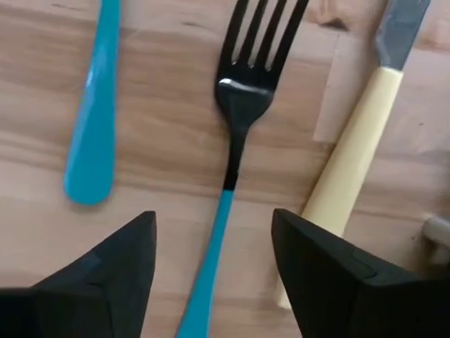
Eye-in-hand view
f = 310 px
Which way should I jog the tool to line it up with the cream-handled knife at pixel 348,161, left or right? right
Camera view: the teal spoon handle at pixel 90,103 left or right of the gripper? left
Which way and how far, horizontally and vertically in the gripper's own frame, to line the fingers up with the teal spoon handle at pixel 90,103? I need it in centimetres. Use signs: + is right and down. -4.9, -3.8
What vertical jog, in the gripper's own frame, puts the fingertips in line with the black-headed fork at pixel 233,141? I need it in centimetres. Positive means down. -2.2
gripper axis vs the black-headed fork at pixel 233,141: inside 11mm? no
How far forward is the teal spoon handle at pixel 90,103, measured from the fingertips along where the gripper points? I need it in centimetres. 2.8
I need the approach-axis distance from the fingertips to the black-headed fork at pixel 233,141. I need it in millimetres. 30
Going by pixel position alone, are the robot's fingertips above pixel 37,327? yes
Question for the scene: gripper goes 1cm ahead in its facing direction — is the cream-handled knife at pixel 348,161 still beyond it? yes
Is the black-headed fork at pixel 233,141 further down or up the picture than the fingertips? up
